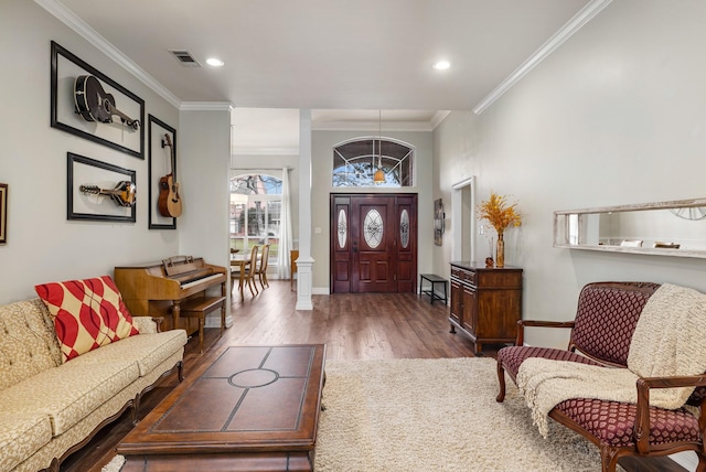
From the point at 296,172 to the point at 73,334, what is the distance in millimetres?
7717

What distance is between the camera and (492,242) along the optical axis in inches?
186

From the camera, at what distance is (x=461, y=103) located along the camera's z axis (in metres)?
4.84

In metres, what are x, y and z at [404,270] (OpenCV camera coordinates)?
(1.03, 0.70, 7.84)

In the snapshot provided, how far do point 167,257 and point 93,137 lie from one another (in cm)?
172

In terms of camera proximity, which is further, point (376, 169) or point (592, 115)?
point (376, 169)

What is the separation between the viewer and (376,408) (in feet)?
8.65

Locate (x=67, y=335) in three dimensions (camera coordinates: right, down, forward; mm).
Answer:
(-1778, 622, 2422)

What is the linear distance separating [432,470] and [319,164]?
6305 mm

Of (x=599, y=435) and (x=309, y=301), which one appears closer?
(x=599, y=435)

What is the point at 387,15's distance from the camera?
2.85 metres

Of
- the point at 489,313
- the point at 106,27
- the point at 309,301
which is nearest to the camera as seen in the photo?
the point at 106,27

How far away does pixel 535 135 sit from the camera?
11.9ft

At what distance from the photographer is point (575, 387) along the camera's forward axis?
1.92 metres

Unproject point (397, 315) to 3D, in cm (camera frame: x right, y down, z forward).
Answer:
(65, 116, 562)

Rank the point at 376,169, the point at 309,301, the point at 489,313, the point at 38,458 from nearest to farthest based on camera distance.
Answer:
1. the point at 38,458
2. the point at 489,313
3. the point at 309,301
4. the point at 376,169

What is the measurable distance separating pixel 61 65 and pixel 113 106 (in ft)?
1.81

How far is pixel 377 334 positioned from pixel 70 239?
10.3 feet

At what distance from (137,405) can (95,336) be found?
0.57 m

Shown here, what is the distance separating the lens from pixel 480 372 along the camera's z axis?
10.8 feet

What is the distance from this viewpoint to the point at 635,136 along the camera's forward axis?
7.87ft

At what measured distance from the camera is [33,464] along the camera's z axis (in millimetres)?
1614

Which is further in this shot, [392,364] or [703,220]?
[392,364]
